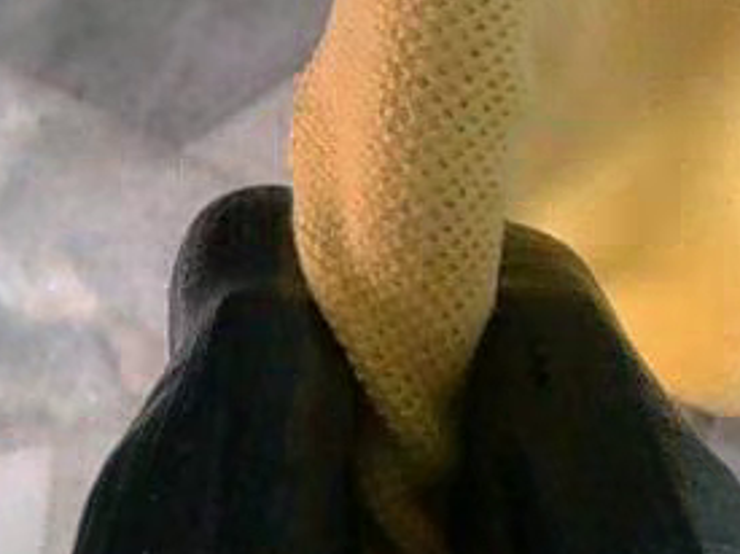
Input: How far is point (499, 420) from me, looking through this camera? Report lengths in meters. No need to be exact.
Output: 0.06
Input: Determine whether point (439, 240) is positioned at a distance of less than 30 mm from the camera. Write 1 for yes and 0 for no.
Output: 0
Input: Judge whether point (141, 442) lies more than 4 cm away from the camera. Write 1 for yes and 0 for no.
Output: 1
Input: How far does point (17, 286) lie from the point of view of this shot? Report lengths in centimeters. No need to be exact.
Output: 85
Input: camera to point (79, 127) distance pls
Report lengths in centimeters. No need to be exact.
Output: 86
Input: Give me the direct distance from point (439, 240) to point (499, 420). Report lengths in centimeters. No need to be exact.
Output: 1
